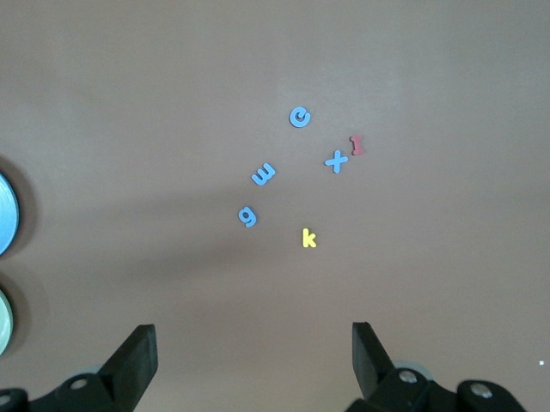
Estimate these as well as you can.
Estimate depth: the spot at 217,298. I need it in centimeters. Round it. The distance from the camera to the spot at 217,298 is 60 centimeters.
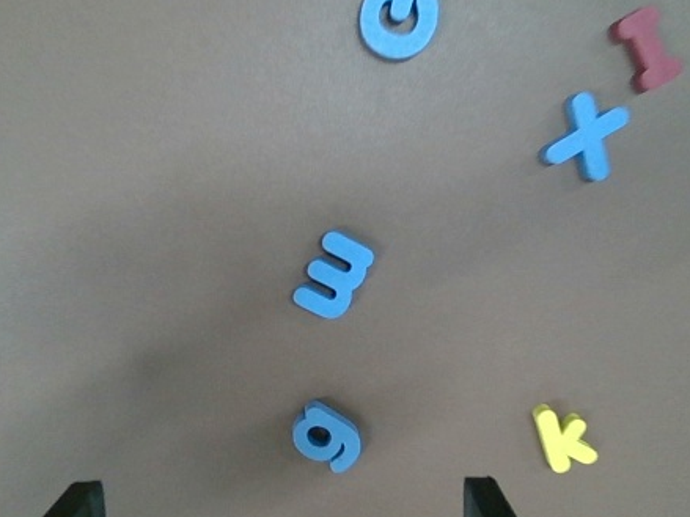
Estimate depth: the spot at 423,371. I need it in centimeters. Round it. The distance from the camera to the spot at 423,371 is 28 centimeters.
